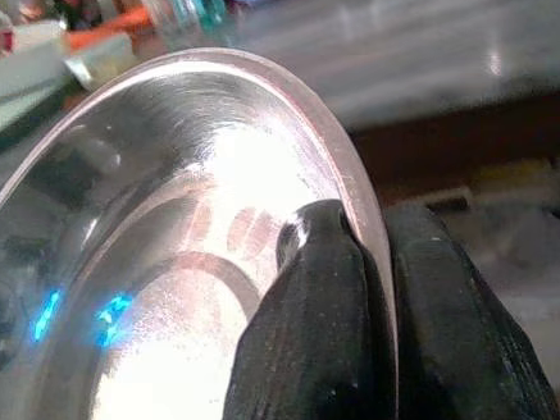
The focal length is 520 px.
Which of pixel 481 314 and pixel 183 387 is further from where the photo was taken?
pixel 183 387

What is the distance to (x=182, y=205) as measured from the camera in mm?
166

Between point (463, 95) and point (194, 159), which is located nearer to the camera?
point (194, 159)

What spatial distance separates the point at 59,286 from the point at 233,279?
76mm

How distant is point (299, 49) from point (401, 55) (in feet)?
0.439

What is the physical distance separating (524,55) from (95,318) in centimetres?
31.0

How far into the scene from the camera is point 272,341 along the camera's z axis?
2.56 inches

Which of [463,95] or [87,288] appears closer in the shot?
[87,288]

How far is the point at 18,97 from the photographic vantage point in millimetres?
652

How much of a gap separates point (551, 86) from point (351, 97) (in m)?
0.133

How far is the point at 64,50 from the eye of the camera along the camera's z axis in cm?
67.0

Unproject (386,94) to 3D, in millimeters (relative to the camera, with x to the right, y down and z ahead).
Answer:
(74, -81, 356)

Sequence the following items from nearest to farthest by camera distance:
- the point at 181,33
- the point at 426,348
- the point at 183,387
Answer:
the point at 426,348 < the point at 183,387 < the point at 181,33

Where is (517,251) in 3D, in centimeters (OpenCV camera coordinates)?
(37.9, 6.7, 80.8)

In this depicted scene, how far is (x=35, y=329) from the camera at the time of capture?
0.590 ft

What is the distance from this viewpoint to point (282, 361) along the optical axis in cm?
6.2

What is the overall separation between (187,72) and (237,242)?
48 mm

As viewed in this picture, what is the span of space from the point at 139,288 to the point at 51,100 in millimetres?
541

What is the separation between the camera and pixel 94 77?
65.1 cm

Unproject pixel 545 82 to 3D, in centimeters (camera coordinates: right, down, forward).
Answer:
(17.3, -8.3, 32.4)

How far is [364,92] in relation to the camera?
0.369 m

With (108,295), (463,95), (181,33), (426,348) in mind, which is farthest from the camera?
(181,33)

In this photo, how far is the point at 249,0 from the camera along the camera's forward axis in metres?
0.810
